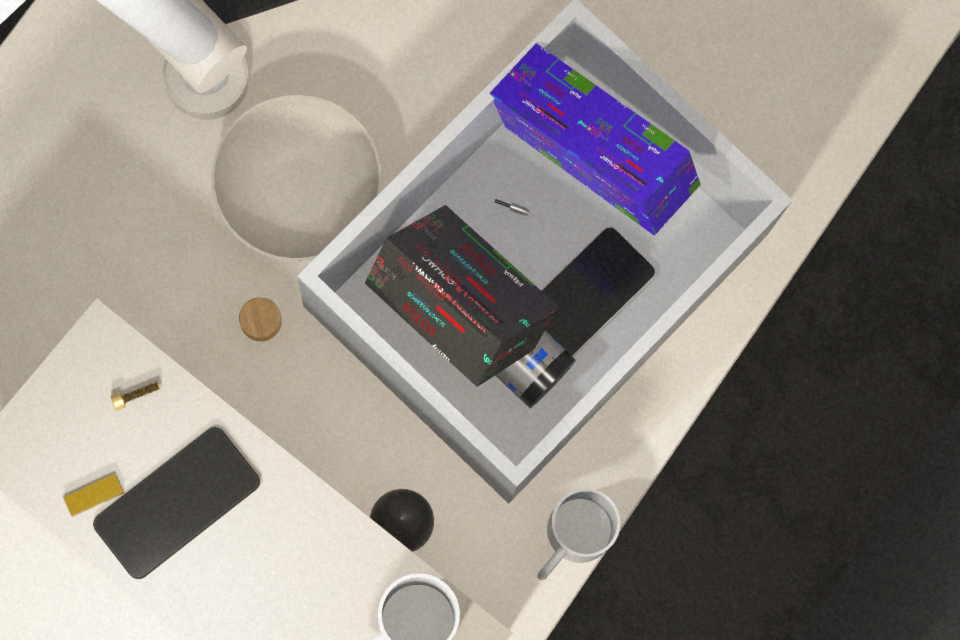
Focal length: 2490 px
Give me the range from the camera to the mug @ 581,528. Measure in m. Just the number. 2.59
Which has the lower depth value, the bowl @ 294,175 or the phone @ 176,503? phone
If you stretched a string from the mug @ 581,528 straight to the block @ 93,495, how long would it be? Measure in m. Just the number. 0.56
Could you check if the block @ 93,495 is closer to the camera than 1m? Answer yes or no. No
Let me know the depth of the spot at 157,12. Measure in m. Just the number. 2.25
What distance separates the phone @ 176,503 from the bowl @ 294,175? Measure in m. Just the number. 0.50
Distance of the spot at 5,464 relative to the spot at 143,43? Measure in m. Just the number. 0.58
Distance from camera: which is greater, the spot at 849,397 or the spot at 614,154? spot at 849,397
